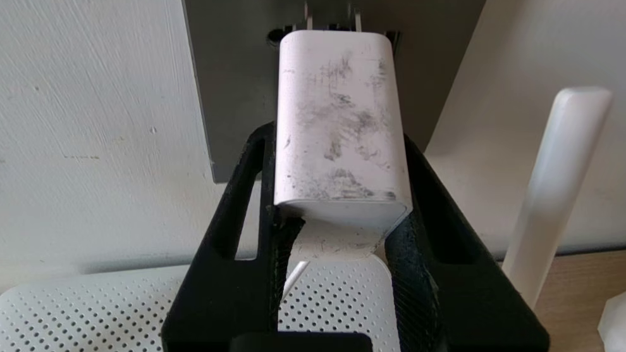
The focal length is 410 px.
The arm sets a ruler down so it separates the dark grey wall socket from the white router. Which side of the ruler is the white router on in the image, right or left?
left
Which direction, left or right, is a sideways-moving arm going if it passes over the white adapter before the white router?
left
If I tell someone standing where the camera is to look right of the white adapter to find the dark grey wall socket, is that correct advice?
no
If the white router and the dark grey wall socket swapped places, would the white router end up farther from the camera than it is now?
no
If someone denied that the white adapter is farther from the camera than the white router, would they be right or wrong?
right
